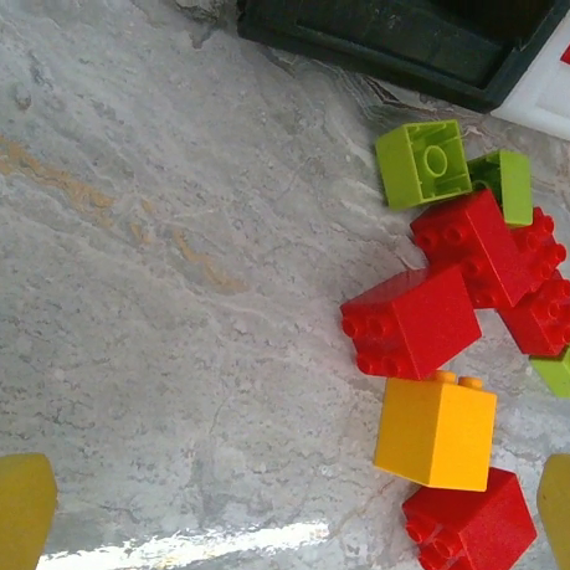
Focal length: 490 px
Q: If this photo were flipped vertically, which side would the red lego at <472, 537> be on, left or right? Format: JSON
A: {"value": "right"}
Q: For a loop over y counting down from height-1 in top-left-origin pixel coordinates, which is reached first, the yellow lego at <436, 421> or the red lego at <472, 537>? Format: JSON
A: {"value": "the red lego"}
